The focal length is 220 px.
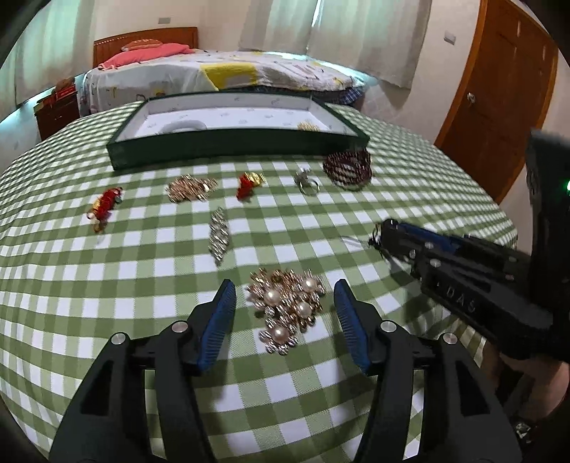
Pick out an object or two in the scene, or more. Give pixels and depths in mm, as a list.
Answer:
- long crystal brooch (218, 237): 149 mm
- pearl brooch (287, 303): 122 mm

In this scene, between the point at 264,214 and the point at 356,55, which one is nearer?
the point at 264,214

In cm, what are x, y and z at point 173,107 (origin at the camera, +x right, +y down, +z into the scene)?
(-20.4, -22.4, 31.7)

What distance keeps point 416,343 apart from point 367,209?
156 mm

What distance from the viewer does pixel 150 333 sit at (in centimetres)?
9.6

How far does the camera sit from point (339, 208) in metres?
0.199

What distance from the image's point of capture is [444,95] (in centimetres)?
106.3

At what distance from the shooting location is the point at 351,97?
4.186ft

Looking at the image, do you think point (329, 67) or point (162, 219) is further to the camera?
point (329, 67)

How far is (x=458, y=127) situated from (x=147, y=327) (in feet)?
6.364

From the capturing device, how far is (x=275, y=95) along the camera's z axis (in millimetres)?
370

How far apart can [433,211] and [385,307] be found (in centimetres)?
17.5

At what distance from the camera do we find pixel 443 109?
113.6 cm

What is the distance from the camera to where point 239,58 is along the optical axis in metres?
0.802

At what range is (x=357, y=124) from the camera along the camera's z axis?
426 millimetres

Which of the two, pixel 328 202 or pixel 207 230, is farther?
pixel 328 202

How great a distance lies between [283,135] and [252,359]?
0.216 metres

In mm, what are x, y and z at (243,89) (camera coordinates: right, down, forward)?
(-133, -451, 593)
